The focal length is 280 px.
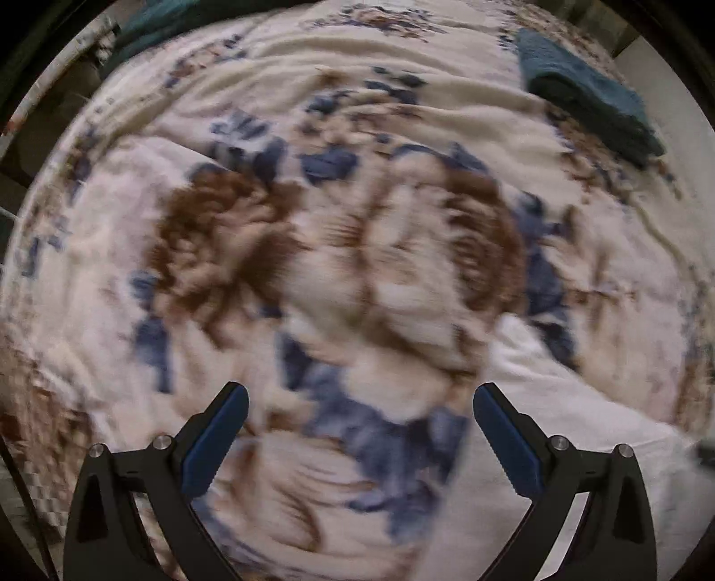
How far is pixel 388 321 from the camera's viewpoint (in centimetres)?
16.6

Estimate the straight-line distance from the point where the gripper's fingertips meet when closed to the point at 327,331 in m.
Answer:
0.05

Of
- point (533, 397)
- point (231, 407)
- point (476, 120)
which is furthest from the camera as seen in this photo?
point (476, 120)

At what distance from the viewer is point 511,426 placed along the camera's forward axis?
0.08 metres

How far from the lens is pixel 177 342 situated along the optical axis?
0.17 m

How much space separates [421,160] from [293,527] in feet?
0.95

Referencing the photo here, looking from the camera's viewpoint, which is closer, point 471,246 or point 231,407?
point 231,407

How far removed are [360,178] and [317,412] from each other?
0.545ft

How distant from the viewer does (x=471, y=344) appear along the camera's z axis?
171 mm

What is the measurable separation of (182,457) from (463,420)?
0.515 ft

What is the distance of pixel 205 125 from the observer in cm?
21.1

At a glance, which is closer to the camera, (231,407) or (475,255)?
(231,407)

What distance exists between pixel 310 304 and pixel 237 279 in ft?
0.19

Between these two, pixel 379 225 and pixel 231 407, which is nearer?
pixel 231 407

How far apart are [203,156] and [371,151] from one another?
0.520 ft

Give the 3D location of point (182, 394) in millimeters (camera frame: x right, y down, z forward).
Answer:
(-126, 64, 157)

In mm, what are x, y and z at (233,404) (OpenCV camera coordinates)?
(-55, 43, 103)

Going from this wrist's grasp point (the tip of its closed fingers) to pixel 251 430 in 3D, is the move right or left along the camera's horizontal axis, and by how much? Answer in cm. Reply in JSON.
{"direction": "left", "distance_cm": 7.0}

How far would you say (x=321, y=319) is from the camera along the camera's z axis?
0.17 metres

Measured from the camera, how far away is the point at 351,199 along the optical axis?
188 millimetres

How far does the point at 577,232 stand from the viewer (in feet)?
0.61

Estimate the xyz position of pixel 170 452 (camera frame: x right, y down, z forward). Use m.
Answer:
(-0.064, 0.050, 0.066)

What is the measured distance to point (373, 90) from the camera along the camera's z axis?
217 millimetres

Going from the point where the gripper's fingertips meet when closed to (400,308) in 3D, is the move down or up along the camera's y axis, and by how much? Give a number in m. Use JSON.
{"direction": "up", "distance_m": 0.032}

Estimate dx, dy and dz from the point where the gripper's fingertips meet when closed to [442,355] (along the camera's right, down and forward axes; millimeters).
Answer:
(52, -2, 37)

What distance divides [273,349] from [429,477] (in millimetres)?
130

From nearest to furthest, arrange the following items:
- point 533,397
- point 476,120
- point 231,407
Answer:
point 231,407 → point 533,397 → point 476,120
